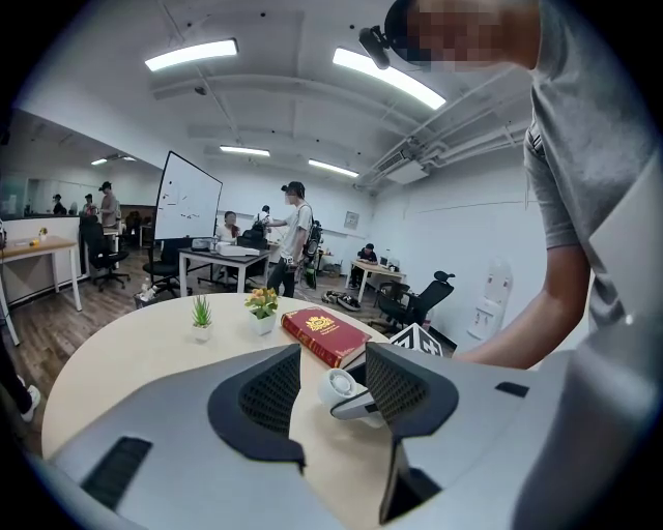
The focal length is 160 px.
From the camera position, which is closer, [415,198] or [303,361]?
[303,361]

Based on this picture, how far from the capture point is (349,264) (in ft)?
17.43

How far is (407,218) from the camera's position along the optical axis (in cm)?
333.3

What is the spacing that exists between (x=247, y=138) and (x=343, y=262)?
4.58m

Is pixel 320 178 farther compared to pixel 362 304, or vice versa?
pixel 320 178

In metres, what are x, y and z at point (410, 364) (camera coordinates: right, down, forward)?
(0.044, 0.055, 0.072)

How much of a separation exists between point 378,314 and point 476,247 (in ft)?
6.16

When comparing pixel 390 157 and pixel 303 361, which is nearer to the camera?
pixel 303 361

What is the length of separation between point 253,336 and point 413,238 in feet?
11.19

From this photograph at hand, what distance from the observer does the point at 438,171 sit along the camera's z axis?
2.46 m

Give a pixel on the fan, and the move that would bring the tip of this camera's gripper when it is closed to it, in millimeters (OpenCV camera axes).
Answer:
[339, 389], offset (7, 165, 123)

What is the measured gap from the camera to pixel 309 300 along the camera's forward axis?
2.76m

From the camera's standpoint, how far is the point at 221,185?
6.778ft

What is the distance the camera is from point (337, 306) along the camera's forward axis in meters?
2.69

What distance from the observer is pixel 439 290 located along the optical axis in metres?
1.74

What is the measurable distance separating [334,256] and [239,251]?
3.77 m

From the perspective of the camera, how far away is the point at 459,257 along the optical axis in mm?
1984

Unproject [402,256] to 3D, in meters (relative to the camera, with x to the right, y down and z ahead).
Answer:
(1.625, -0.219, 3.366)
